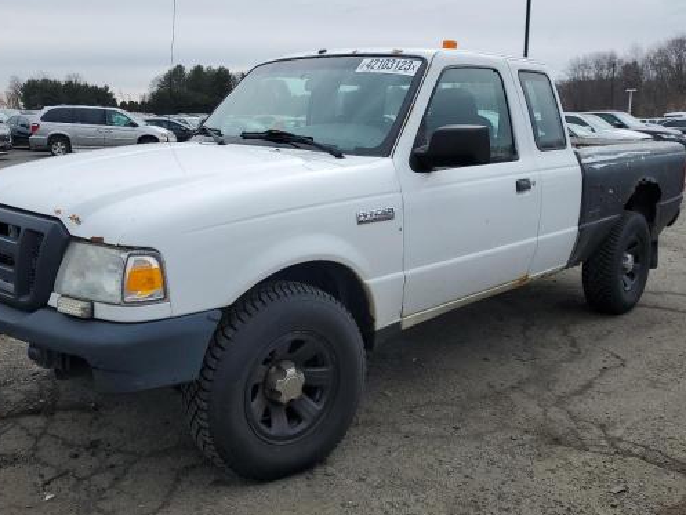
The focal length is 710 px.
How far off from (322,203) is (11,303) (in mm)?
1306

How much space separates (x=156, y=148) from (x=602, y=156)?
3.11 metres

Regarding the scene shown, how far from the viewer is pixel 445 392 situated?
13.4ft

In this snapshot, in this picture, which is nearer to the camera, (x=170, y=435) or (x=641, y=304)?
(x=170, y=435)

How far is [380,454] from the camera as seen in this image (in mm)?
3328

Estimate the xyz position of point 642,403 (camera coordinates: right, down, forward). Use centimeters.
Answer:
(164, 80, 399)

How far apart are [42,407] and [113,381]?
1.43 metres

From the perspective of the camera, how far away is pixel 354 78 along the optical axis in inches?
149

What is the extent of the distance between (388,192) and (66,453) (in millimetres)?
1912

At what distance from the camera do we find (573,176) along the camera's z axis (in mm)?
4642

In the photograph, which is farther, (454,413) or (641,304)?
(641,304)

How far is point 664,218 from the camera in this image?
597cm

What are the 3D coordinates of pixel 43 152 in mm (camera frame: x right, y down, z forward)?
(-9968, -3491, 23179)

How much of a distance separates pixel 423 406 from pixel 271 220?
1.61 metres

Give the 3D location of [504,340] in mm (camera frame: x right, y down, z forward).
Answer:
(1123, 575, 5028)

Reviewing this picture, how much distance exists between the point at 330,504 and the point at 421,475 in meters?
0.47

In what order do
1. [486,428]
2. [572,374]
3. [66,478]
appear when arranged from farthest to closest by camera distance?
[572,374]
[486,428]
[66,478]

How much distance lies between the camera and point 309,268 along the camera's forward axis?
3.20m

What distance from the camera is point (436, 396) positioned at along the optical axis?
13.2ft

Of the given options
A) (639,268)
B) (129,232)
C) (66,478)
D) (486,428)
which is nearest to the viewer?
(129,232)

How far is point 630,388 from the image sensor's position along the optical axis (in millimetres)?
4207

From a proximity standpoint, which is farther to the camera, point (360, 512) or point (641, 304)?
point (641, 304)

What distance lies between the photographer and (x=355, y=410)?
3264mm
